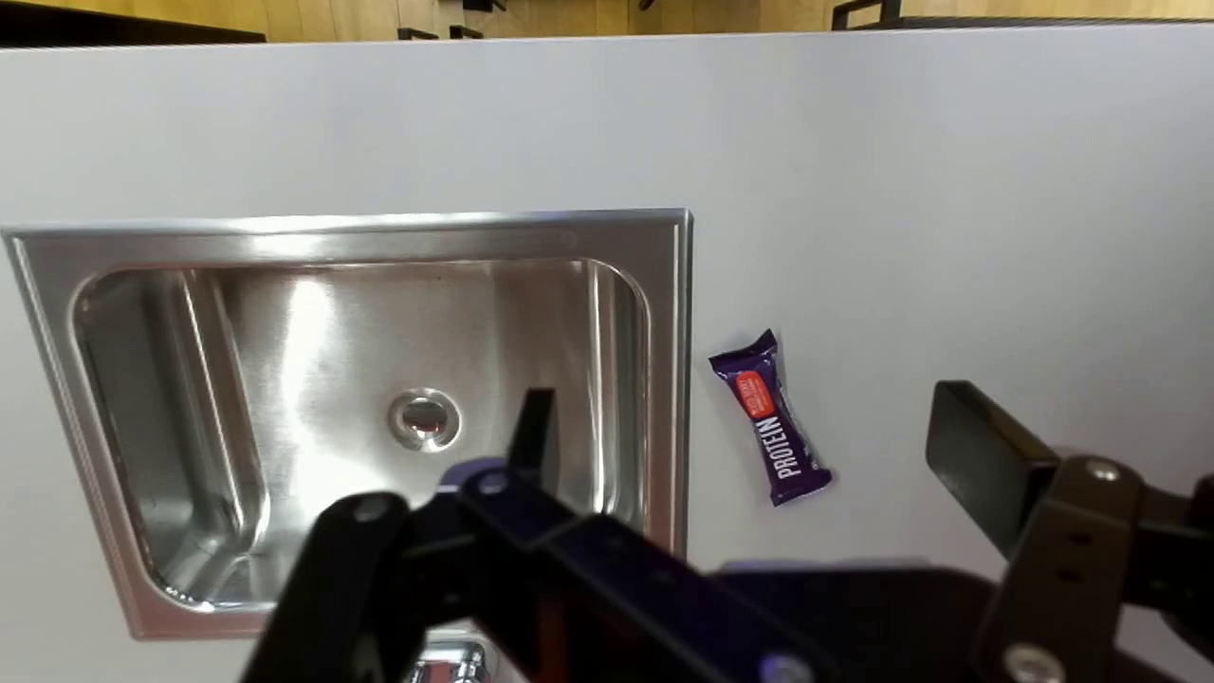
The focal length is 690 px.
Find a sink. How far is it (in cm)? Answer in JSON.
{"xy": [669, 379], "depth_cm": 52.7}
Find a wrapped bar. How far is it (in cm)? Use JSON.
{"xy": [771, 418], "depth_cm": 51.1}
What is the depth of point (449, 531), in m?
0.110
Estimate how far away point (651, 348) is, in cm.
51.9
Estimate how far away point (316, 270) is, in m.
0.602
